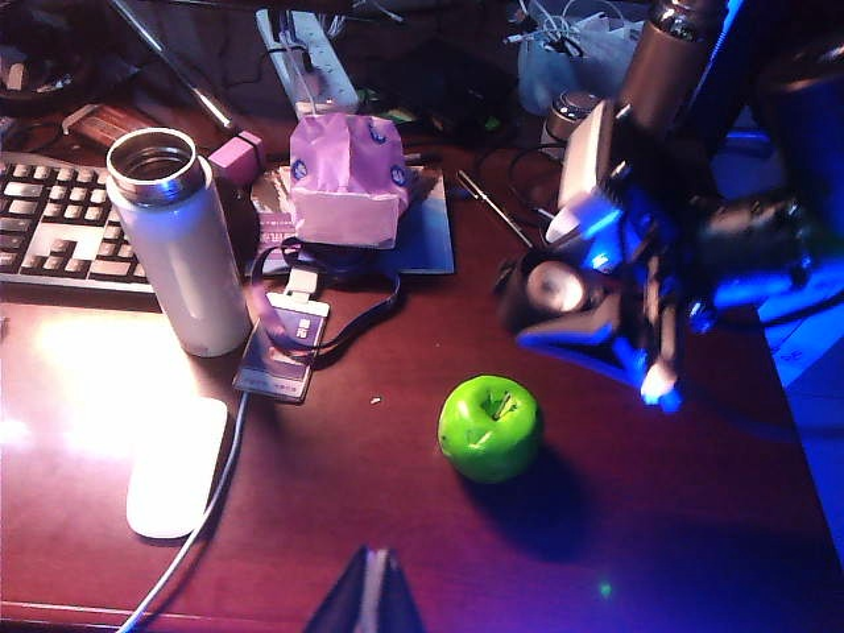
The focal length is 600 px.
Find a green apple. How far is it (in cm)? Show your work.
Pixel: (489, 426)
Edges: (489, 375), (489, 483)
Size in the image = 483 - 375 = 108 px
Physical size ~ 8.1 cm
Distance = focal length * physical size / size in the image = 600 * 8.1 / 108 = 45.0 cm
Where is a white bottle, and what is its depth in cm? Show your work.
Pixel: (177, 244)
Edges: (138, 260), (226, 221)
Size in the image = sqrt((226 - 138)**2 + (260 - 221)**2) = 96 px
Physical size ~ 6.8 cm
Distance = focal length * physical size / size in the image = 600 * 6.8 / 96 = 42.5 cm
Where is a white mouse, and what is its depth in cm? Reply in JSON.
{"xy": [174, 464], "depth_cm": 46.3}
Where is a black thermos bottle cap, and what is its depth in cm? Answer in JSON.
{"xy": [554, 284], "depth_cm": 39.2}
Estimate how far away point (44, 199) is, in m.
0.58
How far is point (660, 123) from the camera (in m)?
0.66
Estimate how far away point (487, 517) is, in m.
0.47
